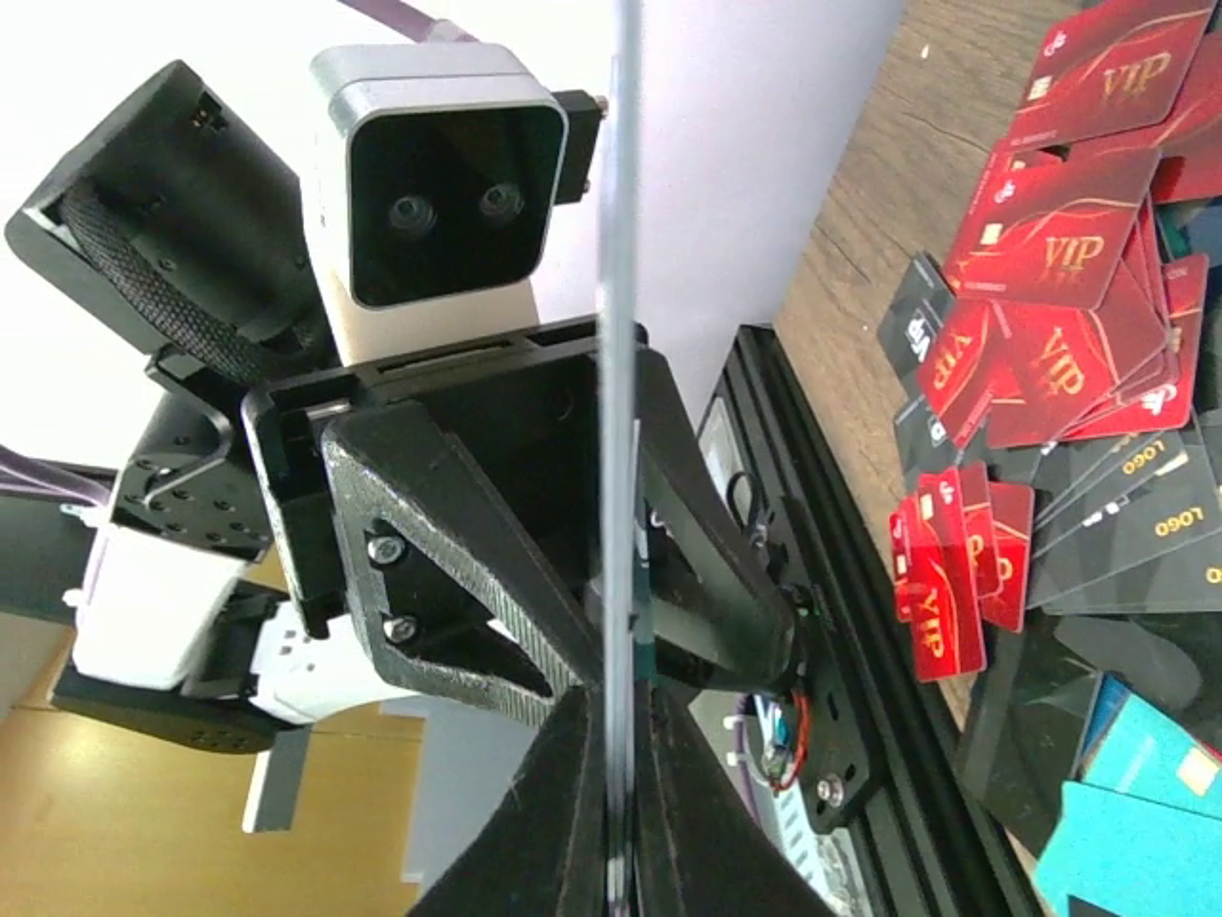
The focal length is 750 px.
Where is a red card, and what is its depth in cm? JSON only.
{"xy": [1012, 501], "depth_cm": 28.1}
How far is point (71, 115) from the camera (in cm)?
49.6
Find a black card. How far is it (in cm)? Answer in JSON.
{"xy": [1173, 511], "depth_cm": 21.7}
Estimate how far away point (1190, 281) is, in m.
0.223
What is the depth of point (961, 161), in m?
0.364
